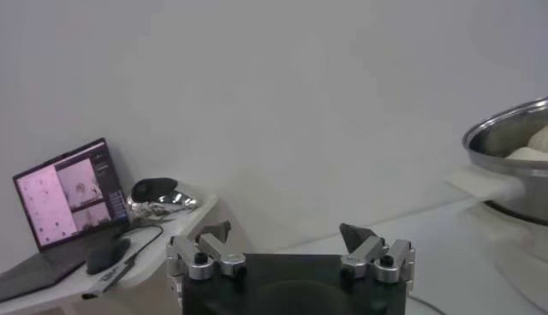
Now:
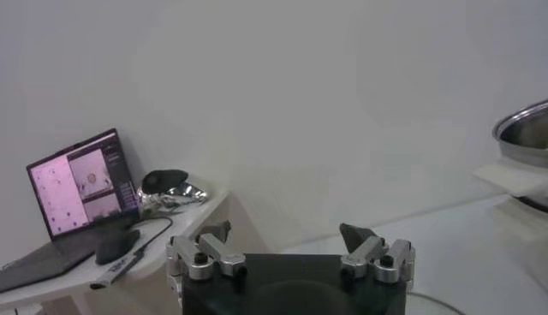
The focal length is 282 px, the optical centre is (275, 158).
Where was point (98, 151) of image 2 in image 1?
[86, 161]
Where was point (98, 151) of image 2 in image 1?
[87, 160]
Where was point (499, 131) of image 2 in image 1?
[468, 139]
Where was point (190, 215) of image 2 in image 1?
[180, 222]
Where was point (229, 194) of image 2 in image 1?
[218, 201]
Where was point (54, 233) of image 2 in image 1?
[42, 243]
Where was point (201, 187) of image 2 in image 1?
[191, 194]
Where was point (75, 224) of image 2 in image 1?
[64, 234]
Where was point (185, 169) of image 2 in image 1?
[174, 177]
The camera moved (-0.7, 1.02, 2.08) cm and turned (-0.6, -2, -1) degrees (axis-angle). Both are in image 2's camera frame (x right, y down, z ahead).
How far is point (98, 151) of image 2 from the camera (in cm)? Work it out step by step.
In image 1: (86, 161)
Lens distortion: small
Without the rotation = (86, 161) rotated by (0.6, 2, 1) degrees = (100, 155)
Disparity in y = 155 - 151 = 4 px, too small to triangulate
Depth ≈ 79.3 cm
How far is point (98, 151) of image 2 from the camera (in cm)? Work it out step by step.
In image 1: (87, 160)
Lens distortion: small
Without the rotation = (87, 160) rotated by (0.6, 2, 1) degrees = (101, 154)
Disparity in x = 101 - 98 = 3 px, too small to triangulate
Depth ≈ 79.2 cm
